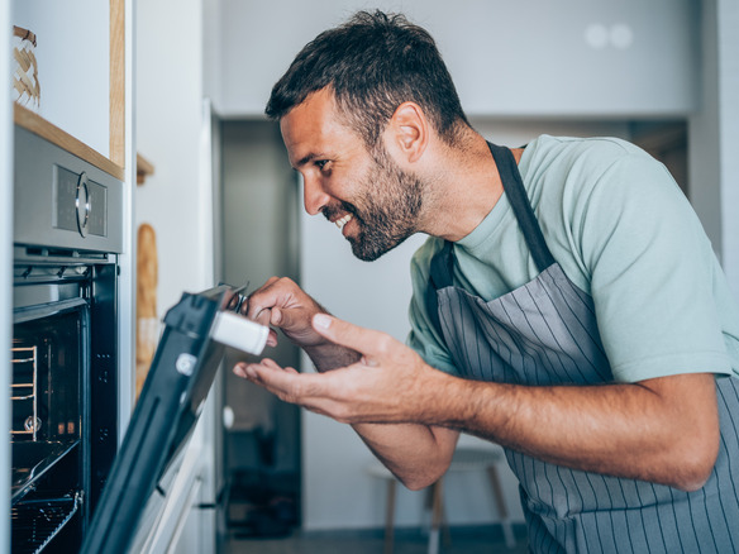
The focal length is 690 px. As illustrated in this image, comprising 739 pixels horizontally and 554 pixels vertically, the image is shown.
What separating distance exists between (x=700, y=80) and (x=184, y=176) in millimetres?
2490

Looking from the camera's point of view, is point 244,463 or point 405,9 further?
point 244,463

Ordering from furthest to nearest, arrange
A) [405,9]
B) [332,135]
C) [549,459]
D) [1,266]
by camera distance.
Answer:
1. [405,9]
2. [332,135]
3. [549,459]
4. [1,266]

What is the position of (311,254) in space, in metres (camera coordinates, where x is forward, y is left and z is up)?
(3.64, 0.30, 0.12)

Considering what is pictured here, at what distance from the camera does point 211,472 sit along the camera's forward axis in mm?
2338

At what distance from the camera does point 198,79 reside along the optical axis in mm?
2196

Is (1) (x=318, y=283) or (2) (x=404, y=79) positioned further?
(1) (x=318, y=283)

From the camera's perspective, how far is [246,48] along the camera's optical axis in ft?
10.4

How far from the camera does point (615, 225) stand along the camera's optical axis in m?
0.85

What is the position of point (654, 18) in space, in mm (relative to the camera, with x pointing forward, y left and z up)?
(3271, -1364, 1237)

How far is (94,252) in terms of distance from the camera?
0.91 meters

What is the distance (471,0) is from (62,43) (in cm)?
259

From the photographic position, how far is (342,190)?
3.65ft

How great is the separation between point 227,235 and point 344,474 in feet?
4.91

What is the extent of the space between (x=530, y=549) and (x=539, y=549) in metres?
0.09

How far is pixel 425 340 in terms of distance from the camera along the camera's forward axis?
1372mm

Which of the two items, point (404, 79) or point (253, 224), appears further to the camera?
point (253, 224)

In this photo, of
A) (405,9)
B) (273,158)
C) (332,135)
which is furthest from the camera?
(273,158)

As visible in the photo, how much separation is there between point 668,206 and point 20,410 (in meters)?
0.91

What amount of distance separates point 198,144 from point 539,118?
1924 mm

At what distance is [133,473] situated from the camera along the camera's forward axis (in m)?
0.59

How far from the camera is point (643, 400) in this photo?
2.55ft

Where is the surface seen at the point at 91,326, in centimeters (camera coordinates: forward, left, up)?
(97, 39, -7)
